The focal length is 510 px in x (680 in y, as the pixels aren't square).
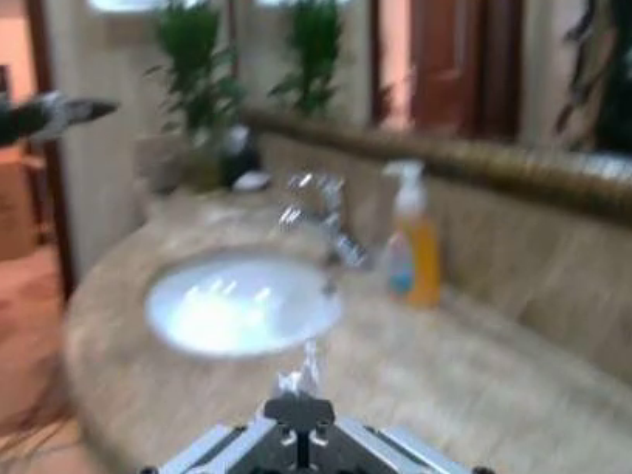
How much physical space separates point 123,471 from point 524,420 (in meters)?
0.409

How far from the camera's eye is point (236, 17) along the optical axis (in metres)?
1.808

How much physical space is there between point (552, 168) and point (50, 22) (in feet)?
5.391

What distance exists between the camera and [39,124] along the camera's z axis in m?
0.596

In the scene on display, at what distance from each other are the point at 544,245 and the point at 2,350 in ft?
9.082

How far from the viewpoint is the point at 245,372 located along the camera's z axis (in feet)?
2.055

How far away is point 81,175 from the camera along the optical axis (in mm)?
1750

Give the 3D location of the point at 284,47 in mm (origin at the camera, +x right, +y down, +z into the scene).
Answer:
(-124, -531, 1886)

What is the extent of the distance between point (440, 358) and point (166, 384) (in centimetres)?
34.1

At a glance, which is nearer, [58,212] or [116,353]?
[116,353]

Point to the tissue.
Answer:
(307, 366)

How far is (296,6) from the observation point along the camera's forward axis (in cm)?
161.0

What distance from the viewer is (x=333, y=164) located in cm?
115.3

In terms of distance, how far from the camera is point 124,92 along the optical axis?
1.762 meters

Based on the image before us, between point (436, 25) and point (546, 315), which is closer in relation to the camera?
point (546, 315)

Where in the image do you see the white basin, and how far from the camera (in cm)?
[243, 301], 87.5 cm

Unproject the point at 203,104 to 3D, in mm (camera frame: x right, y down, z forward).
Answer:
(-349, -306, 1530)

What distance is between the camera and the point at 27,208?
374.3 centimetres

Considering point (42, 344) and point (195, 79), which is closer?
point (195, 79)
